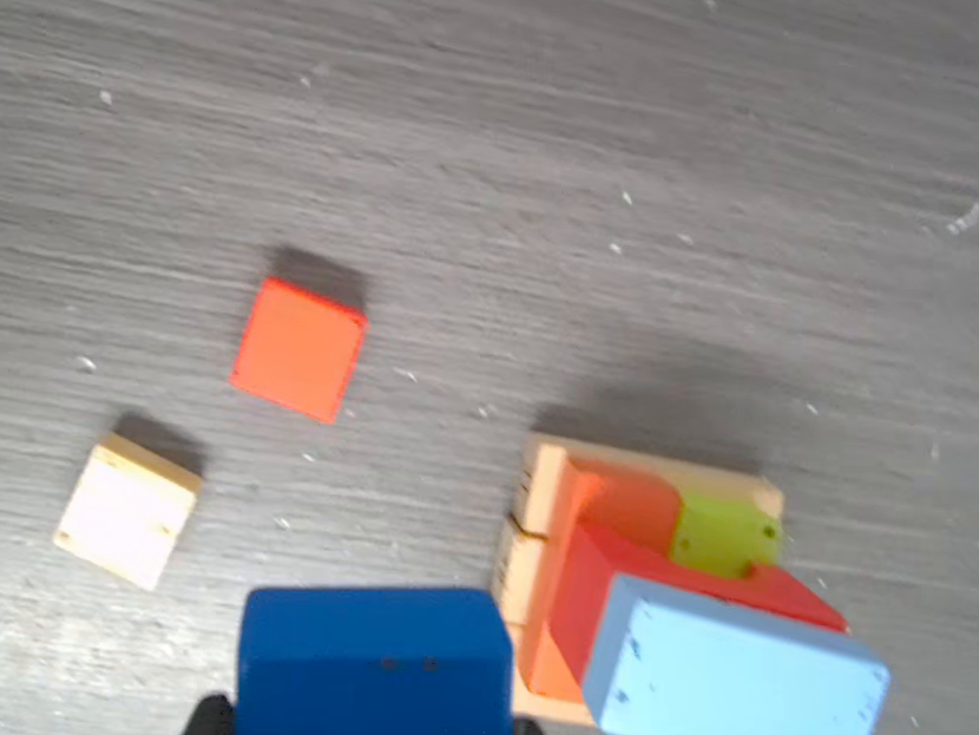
- Determine whether the red block at (304,338) is narrower than 0.05 m. (Y/N)
- Y
- Could you figure out which of the blue block at (375,671) and the red block at (304,338) is farther away? Answer in a sentence.
- The red block is the farther one.
